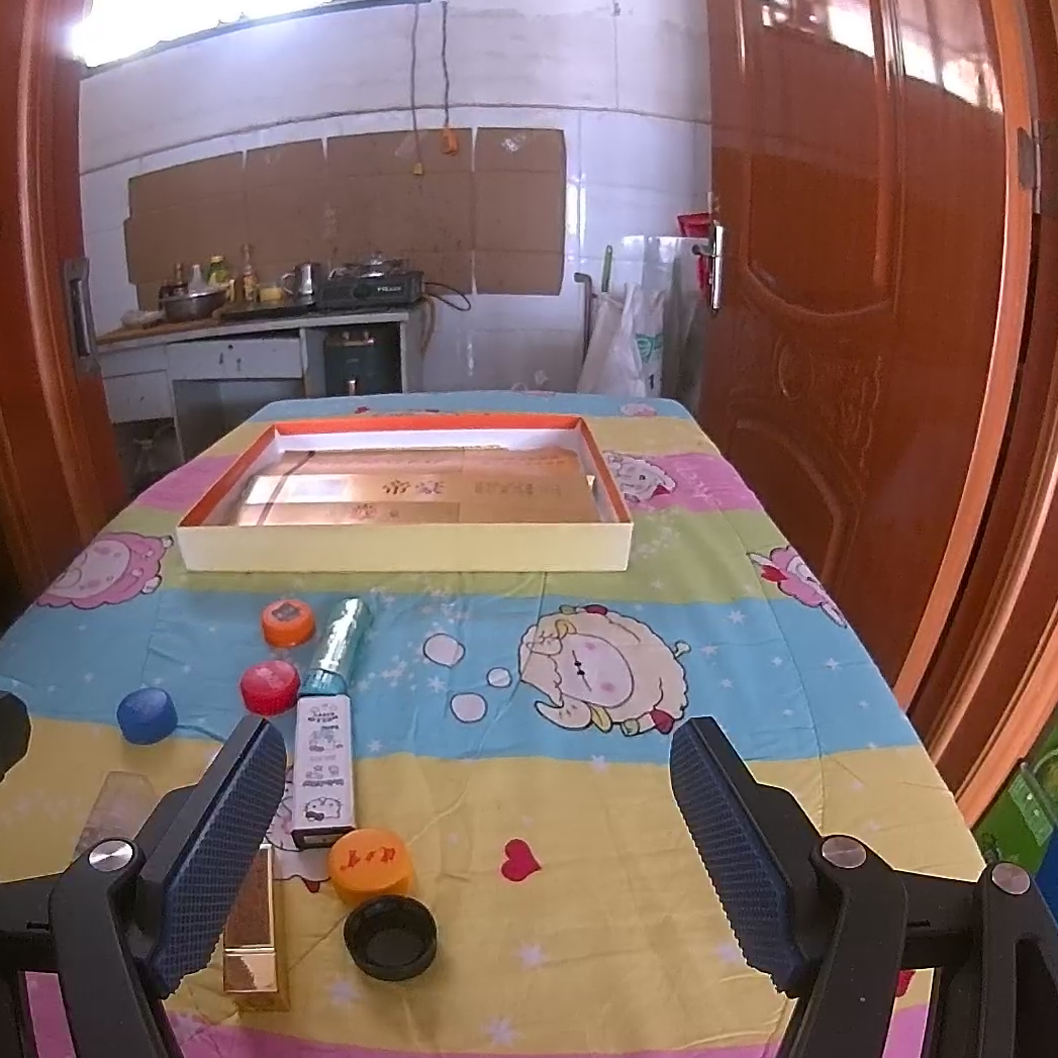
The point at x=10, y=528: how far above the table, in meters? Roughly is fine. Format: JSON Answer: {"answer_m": 0.04}
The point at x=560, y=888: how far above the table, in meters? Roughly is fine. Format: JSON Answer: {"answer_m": 0.00}
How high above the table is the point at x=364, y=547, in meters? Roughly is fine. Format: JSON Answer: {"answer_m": 0.02}
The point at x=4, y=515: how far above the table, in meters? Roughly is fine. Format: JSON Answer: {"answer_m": 0.05}
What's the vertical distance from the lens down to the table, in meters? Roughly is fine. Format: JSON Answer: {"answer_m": 0.20}
